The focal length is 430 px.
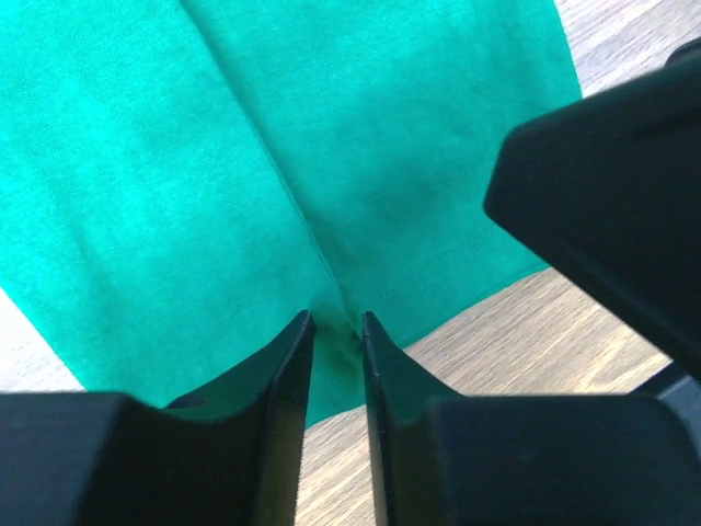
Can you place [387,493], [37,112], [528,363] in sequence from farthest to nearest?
[528,363] → [37,112] → [387,493]

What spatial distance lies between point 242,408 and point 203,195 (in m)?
0.096

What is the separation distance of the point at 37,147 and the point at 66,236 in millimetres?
29

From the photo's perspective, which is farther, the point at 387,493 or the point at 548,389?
the point at 548,389

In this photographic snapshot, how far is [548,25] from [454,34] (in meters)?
0.033

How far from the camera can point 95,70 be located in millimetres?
134

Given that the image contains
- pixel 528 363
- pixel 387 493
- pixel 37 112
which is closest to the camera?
pixel 387 493

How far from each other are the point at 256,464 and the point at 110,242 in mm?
107

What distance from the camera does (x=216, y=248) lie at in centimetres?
15.0

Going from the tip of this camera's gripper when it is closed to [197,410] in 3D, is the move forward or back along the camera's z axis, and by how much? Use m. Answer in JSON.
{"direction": "back", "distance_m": 0.082}

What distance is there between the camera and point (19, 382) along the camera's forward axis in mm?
154

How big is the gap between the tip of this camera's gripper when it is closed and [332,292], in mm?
14

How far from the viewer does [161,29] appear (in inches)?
5.24

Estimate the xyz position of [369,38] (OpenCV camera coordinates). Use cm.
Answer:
(0.6, -7.8, 14.5)

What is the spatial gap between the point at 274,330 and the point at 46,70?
11.1 centimetres

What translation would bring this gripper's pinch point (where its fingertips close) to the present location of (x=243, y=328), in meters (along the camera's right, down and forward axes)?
(-0.034, 0.003, 0.009)

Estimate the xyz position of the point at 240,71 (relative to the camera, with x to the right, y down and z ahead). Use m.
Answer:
(-0.037, -0.065, 0.140)

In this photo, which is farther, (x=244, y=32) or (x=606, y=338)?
(x=606, y=338)

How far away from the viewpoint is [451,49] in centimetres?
14.8

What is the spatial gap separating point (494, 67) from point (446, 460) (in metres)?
0.150

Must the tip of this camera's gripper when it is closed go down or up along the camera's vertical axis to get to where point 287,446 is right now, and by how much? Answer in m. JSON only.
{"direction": "down", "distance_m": 0.024}

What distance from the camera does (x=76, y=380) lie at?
0.157 meters

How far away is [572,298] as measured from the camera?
0.601 feet

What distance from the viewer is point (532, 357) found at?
7.36 inches

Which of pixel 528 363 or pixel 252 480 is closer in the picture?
pixel 252 480

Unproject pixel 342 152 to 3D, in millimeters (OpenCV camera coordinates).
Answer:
(-4, -41, 151)

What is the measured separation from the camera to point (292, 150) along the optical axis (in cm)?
14.9
